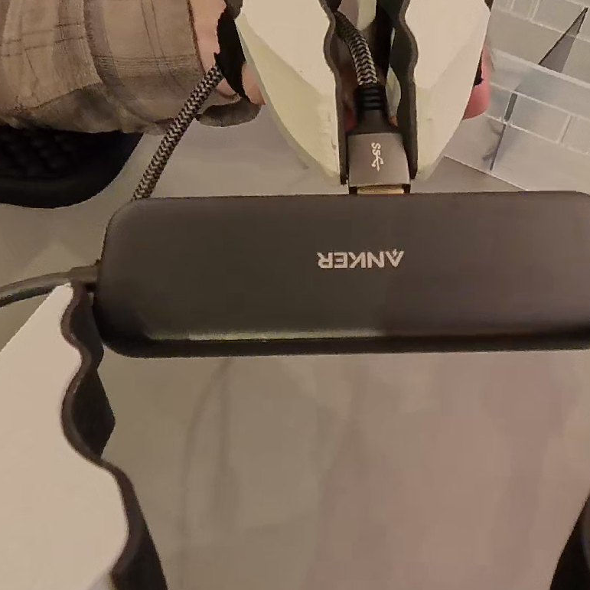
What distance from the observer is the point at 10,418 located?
9.3cm

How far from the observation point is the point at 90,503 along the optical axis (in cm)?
7.8

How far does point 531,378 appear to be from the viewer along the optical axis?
0.365 metres

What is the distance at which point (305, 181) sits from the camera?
0.488 m

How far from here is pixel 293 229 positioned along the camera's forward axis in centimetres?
14.4

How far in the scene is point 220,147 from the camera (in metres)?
0.512

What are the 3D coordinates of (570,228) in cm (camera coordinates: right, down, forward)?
(6.5, -1.5, 13.8)

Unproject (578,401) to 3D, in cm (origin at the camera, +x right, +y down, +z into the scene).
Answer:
(17.4, 6.5, 35.4)

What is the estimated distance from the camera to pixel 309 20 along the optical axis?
0.556 feet

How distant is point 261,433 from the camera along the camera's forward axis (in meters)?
0.333

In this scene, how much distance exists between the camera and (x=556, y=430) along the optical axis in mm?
339
